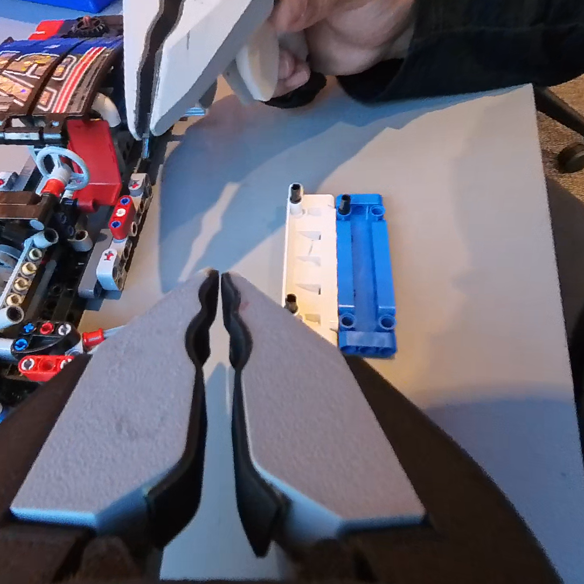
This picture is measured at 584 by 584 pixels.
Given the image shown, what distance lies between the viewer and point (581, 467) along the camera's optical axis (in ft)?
0.555

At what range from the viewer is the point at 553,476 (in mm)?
167

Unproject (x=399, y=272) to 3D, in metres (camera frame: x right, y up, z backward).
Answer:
(0.047, 0.008, -0.216)

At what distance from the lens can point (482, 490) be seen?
0.236 feet

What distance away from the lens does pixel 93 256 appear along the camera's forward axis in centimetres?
20.2

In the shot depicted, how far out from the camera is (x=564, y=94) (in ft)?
4.705

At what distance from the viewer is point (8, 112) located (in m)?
0.174

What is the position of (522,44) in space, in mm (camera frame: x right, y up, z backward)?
(124, 137, -278)

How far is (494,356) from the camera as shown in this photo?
193 millimetres

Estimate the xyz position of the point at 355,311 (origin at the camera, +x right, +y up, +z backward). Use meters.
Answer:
(0.025, -0.010, -0.198)

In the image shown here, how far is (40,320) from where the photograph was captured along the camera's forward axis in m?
0.162

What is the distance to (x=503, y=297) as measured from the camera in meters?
0.210
